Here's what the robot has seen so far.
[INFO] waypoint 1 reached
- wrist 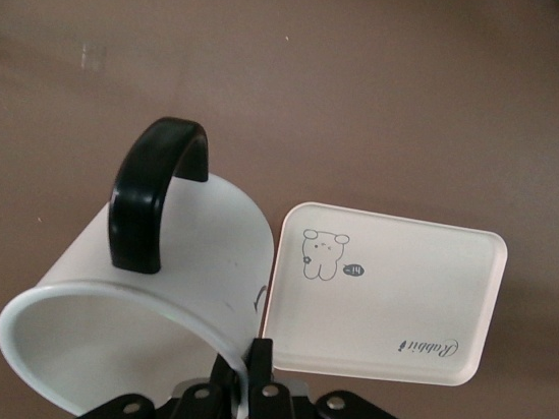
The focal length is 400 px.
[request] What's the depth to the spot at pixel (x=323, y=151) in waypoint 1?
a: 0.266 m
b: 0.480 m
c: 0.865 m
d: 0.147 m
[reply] b
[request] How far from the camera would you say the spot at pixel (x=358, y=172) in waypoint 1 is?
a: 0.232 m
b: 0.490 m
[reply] b
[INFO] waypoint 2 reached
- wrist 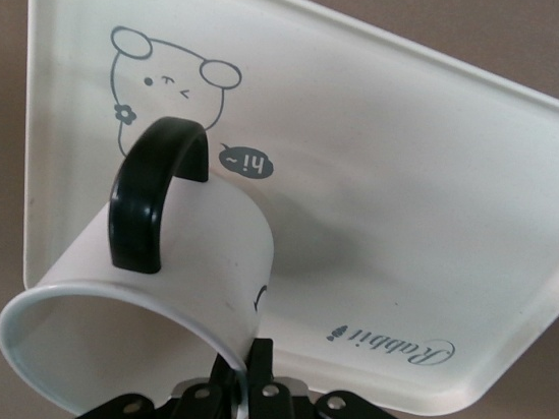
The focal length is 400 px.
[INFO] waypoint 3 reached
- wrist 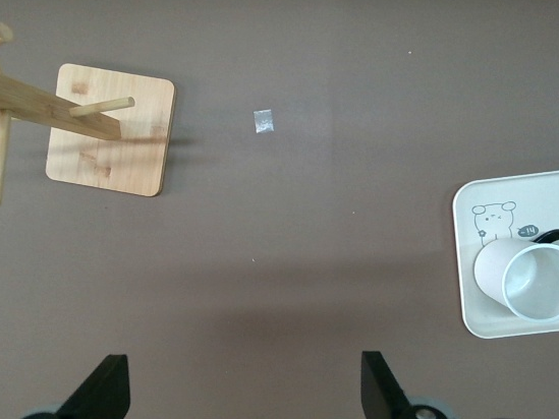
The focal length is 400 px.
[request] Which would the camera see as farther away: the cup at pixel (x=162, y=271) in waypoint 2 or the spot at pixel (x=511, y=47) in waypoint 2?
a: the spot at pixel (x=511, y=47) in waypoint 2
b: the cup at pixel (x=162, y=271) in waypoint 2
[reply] a
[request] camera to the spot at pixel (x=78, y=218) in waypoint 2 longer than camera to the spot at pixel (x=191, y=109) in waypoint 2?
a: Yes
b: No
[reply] a
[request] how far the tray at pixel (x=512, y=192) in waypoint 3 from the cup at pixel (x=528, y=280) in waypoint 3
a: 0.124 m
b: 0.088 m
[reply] a
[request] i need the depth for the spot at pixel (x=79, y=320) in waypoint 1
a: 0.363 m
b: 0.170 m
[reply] b
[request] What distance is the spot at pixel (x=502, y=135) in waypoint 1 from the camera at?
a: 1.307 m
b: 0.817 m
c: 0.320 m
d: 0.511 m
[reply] d
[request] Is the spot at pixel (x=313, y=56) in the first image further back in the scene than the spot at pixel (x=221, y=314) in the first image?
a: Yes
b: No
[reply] a
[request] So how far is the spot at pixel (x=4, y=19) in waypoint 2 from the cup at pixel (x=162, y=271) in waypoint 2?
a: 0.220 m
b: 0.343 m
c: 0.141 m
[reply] c
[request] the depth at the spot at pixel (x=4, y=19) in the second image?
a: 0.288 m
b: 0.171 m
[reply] b
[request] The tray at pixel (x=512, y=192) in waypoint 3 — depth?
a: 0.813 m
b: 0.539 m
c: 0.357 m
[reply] b
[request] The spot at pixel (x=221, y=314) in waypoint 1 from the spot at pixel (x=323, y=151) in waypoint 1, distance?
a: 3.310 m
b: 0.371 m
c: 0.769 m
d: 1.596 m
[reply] b
